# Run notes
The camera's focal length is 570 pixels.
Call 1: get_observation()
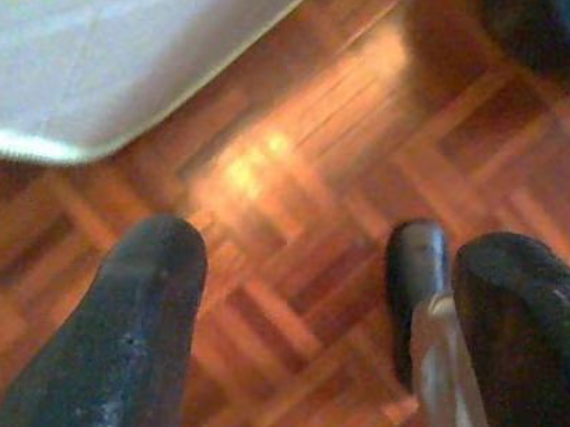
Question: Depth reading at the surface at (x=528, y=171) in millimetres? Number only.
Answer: 636

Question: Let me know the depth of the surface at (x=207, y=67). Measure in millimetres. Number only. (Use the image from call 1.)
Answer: 575

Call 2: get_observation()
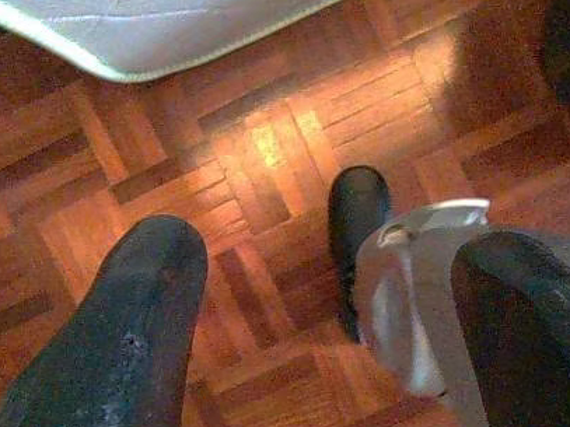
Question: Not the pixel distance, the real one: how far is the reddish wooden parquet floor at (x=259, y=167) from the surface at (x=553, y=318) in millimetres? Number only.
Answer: 570

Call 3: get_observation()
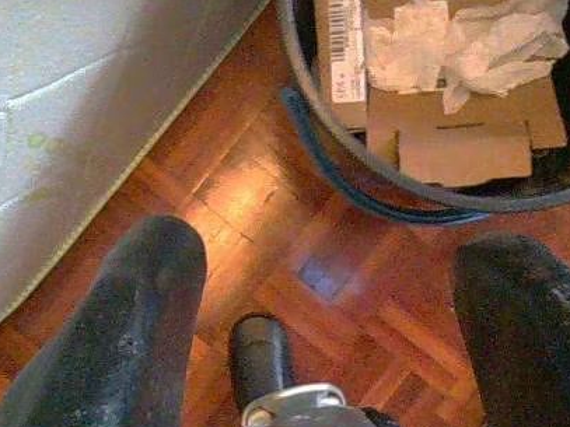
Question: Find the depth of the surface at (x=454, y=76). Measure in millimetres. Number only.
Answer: 489

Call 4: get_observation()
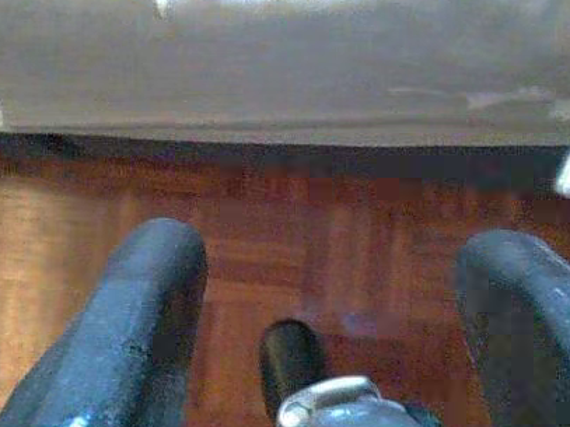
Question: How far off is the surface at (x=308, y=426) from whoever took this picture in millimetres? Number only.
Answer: 304

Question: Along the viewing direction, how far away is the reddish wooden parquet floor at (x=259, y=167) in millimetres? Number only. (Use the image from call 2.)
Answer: 634

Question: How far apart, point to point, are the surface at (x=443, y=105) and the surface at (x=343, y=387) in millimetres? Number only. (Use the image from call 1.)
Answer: 342

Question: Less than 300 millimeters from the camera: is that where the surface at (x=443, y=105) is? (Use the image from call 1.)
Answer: no

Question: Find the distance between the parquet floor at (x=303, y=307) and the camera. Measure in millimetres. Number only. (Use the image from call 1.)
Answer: 665

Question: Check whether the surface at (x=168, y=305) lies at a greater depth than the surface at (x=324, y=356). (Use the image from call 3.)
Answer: no

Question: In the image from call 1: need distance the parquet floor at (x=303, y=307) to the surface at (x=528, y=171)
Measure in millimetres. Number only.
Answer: 298

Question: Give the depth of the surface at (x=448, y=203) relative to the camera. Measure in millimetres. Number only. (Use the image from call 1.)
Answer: 647

